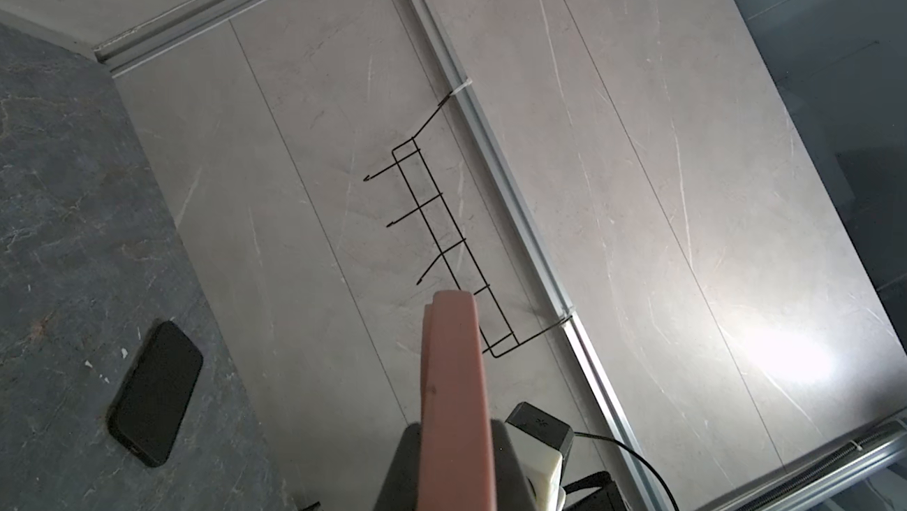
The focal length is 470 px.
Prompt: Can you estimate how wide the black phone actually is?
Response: 7.5cm

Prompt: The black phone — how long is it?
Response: 14.5cm

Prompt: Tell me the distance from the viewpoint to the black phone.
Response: 48.8cm

